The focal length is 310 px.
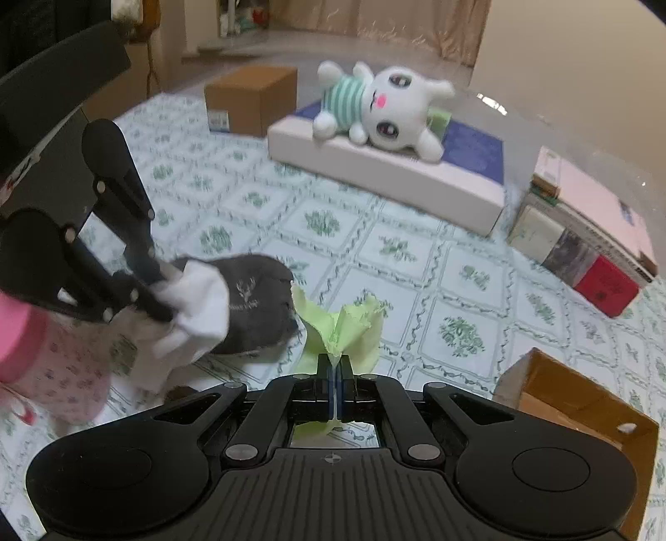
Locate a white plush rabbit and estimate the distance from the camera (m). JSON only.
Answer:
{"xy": [383, 108], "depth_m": 0.345}

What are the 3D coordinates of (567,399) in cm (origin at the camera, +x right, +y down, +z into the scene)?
(22.6, 10.7, 22.2)

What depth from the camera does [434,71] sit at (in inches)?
40.88

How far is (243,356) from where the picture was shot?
26.9 cm

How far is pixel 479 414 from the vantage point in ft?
0.233

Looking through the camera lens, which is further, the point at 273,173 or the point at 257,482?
the point at 273,173

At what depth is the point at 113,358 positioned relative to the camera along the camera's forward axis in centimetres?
25.1

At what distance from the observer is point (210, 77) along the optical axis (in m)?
0.752

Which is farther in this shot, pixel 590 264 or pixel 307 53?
pixel 307 53

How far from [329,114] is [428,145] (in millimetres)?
141

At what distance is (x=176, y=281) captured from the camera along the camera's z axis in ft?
0.637

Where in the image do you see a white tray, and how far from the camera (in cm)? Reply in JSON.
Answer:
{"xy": [387, 175], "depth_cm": 39.1}

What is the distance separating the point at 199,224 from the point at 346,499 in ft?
1.247

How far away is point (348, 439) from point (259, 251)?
0.725 ft

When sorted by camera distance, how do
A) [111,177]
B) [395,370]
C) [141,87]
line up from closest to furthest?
[111,177]
[395,370]
[141,87]

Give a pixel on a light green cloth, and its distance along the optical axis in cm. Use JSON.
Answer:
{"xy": [346, 329], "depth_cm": 13.8}

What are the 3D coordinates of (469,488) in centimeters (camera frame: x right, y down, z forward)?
(2.5, 3.7, 4.4)

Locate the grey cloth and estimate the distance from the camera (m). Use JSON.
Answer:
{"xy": [258, 308], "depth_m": 0.263}

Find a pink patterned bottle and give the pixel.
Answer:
(50, 358)

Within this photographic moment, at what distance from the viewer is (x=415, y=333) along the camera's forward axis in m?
0.293

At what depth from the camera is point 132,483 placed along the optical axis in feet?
0.134

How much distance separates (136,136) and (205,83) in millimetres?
350
